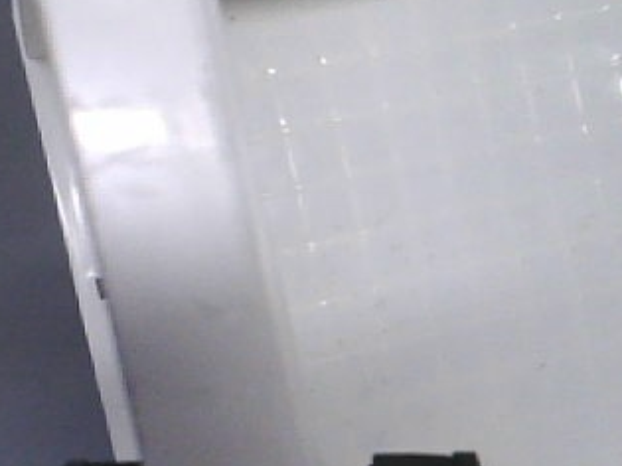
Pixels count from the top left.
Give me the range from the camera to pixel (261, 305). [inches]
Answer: 3.3 in.
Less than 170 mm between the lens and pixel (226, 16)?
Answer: No.
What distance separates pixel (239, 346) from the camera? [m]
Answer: 0.084 m.
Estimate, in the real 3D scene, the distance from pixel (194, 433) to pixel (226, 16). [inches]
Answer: 10.1 in.
